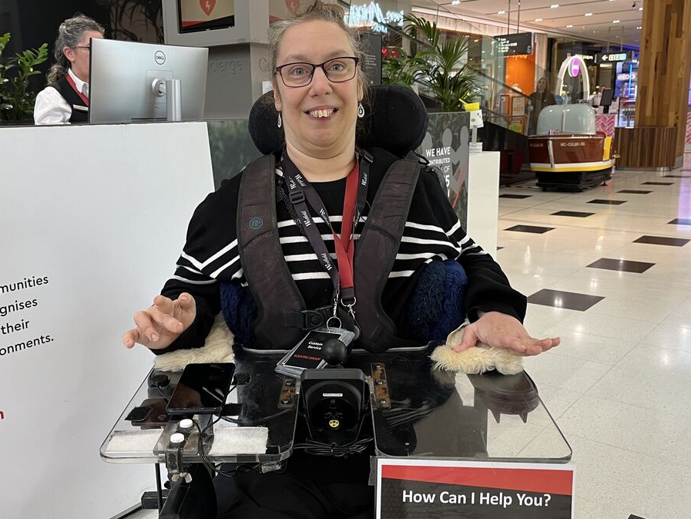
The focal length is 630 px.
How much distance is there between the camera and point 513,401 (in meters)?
1.03

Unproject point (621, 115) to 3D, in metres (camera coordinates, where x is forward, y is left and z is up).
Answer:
(18.27, -7.89, 4.12)

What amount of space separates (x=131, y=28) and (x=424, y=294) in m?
4.75

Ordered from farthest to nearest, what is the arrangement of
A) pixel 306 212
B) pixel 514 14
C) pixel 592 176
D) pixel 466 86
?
pixel 514 14 > pixel 592 176 > pixel 466 86 > pixel 306 212

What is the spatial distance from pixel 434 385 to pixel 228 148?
1309 mm

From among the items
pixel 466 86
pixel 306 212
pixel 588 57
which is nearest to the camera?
pixel 306 212

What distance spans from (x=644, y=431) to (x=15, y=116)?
95.5 inches

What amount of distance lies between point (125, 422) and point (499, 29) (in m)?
19.4

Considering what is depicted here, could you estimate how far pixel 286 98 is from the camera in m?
1.31

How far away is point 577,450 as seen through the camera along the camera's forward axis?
84.0 inches

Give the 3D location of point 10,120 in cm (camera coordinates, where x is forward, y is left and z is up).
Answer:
(204, 109, 45)

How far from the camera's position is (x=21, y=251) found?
148 centimetres

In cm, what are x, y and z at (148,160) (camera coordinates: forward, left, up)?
(181, 57, 29)

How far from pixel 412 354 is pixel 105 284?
924 millimetres

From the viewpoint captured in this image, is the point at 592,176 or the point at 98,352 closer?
the point at 98,352

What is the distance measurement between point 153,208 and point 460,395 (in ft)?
3.80

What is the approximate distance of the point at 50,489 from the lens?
160 cm

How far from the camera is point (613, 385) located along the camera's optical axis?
261 centimetres

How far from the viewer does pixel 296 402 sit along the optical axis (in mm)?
988

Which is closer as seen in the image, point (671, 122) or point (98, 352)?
point (98, 352)

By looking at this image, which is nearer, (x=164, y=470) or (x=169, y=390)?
(x=169, y=390)

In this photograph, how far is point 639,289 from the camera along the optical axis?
3.97m

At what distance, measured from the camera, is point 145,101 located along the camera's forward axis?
83.7 inches
